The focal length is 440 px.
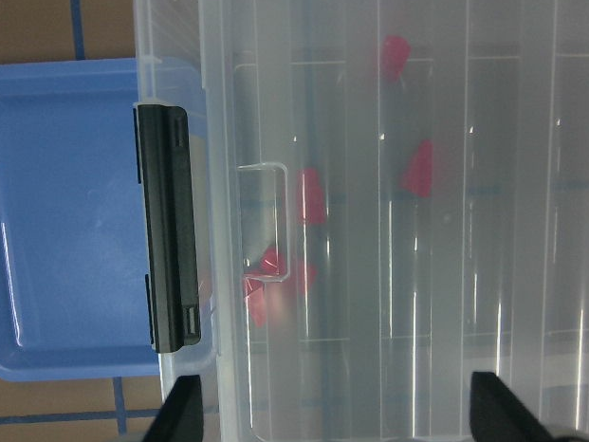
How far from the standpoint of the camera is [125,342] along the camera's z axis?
500 millimetres

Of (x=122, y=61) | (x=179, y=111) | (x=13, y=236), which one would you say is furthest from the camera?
(x=13, y=236)

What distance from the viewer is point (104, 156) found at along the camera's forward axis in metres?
0.48

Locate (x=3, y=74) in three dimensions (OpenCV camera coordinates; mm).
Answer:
(-295, -149, 449)

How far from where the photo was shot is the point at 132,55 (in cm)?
46.5

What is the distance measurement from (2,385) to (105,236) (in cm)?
22.0

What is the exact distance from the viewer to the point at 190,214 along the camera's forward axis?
325 mm

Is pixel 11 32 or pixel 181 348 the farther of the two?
pixel 11 32

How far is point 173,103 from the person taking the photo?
1.095ft

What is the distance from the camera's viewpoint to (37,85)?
0.46 m

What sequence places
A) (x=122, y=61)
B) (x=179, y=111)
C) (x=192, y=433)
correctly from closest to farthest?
(x=192, y=433) < (x=179, y=111) < (x=122, y=61)

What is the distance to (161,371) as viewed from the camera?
329 millimetres

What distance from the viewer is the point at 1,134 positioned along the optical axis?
473 millimetres

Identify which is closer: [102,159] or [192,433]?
[192,433]

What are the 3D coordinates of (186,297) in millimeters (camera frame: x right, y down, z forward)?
(-80, 57, 328)

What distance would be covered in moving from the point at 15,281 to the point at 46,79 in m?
0.22

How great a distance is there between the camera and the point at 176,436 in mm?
117

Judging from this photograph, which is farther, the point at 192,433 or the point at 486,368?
the point at 486,368

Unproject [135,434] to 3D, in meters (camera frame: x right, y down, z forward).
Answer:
(-0.188, 0.252, 0.517)

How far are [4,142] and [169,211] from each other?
0.928 feet

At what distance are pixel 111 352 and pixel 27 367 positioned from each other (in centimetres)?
9.1

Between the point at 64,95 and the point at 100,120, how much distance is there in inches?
1.74

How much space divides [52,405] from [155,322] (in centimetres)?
30.1
